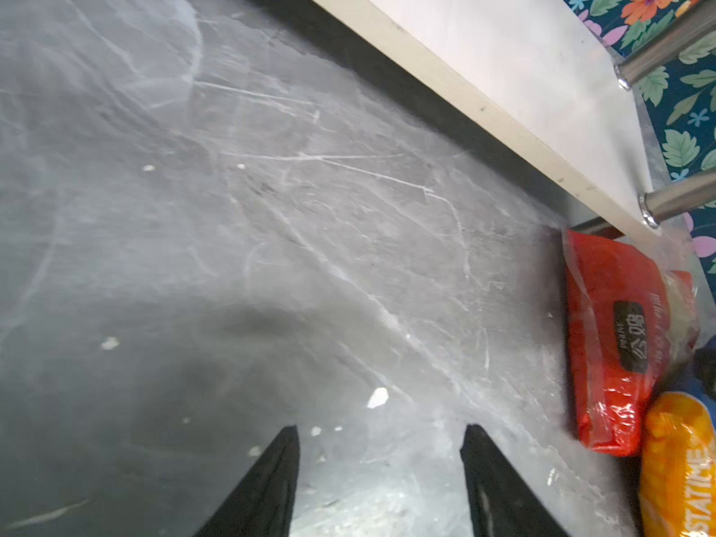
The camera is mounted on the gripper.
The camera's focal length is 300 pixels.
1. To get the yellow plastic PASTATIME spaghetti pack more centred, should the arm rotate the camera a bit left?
No.
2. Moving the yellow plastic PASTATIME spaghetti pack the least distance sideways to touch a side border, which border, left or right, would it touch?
Right.
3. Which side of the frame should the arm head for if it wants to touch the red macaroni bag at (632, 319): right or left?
Right.
